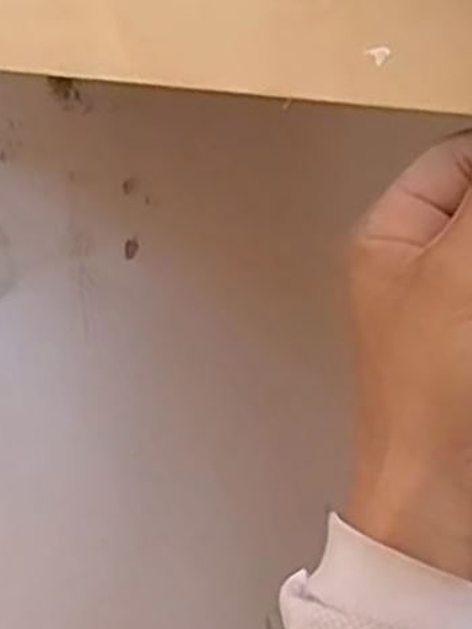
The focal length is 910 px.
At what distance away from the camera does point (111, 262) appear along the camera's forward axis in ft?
1.992

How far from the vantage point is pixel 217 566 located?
0.786m

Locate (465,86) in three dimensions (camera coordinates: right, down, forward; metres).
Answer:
(0.069, -0.068, 0.274)

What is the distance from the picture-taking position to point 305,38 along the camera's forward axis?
291 mm

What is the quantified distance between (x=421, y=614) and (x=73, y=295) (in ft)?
1.228

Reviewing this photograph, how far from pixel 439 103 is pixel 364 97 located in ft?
0.079

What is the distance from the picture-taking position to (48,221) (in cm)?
53.8

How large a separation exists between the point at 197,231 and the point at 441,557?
0.426 meters

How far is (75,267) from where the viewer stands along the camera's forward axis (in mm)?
571

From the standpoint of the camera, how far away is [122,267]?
618 mm

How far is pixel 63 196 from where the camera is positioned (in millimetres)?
548

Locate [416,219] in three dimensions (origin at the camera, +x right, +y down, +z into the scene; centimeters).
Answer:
(5.7, -3.0, 28.8)

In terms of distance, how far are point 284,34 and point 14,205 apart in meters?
0.260

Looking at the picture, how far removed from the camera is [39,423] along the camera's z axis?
0.561 metres

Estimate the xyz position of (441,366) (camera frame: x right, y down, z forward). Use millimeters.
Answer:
(56, 14, 245)

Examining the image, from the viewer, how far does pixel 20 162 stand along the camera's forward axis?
51.0 cm

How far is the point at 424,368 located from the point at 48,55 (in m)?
0.183
